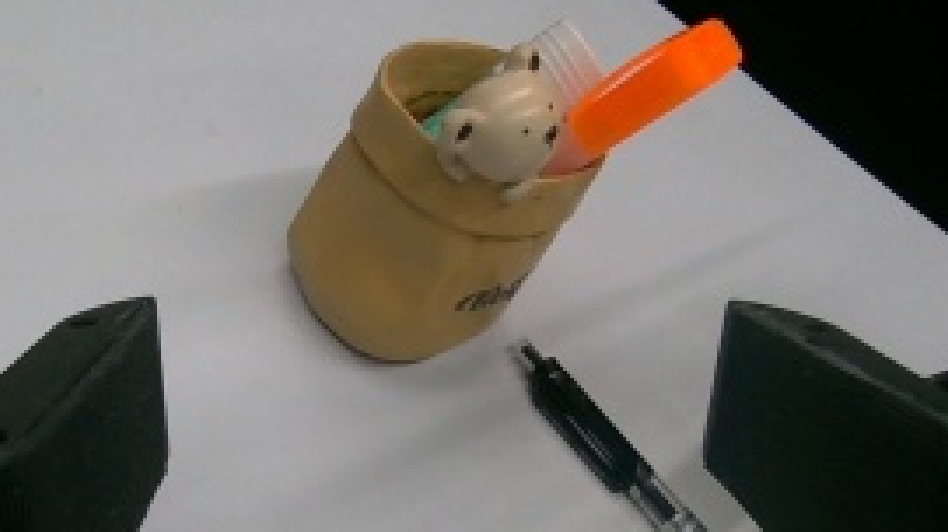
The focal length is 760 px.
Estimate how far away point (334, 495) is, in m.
0.211
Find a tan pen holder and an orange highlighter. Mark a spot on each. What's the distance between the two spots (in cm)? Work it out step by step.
Tan pen holder: pixel (418, 250), depth ≈ 21.5 cm
Orange highlighter: pixel (680, 68), depth ≈ 18.6 cm
Offset across the image ≈ 7.6 cm
Depth offset = 21.5 − 18.6 = 2.9 cm
Total distance = √(offset across the image² + depth offset²) = √(7.6² + 2.9²) = 8.1 cm
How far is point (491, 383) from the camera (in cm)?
25.9
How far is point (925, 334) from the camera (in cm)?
38.9
